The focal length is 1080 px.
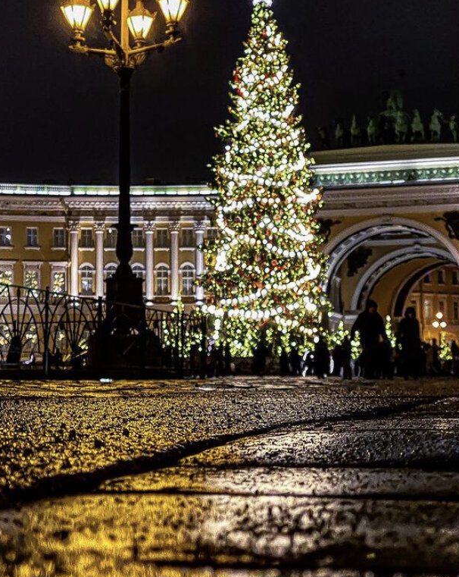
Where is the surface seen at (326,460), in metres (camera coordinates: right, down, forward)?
(0.20, 0.35, 2.22)

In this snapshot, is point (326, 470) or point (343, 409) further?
point (343, 409)

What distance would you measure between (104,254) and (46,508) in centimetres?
5378

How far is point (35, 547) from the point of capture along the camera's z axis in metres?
1.13

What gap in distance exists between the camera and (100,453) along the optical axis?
217 centimetres

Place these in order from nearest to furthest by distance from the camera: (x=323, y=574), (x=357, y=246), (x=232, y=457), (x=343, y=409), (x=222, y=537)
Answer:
1. (x=323, y=574)
2. (x=222, y=537)
3. (x=232, y=457)
4. (x=343, y=409)
5. (x=357, y=246)

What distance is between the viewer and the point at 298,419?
3.82 meters

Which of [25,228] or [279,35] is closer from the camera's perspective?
[279,35]

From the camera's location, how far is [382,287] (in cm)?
5748

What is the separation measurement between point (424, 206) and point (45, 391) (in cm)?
4371

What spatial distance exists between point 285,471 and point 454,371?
133 ft

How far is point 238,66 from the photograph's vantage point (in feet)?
91.5

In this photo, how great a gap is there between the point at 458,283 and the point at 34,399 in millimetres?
71306

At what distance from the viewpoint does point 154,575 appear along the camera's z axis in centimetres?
100

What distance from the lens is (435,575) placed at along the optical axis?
981 millimetres

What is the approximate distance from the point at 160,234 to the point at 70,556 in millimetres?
54455

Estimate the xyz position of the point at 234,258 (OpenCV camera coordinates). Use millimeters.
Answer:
(124, -748, 27457)

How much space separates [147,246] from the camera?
179 feet

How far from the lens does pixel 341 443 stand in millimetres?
2623

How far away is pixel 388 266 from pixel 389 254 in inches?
76.0

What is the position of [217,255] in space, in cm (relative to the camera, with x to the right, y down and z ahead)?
(-32, -84, 2785)

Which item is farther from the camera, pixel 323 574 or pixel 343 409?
pixel 343 409

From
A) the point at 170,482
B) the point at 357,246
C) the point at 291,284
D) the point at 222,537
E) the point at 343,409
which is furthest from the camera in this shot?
the point at 357,246
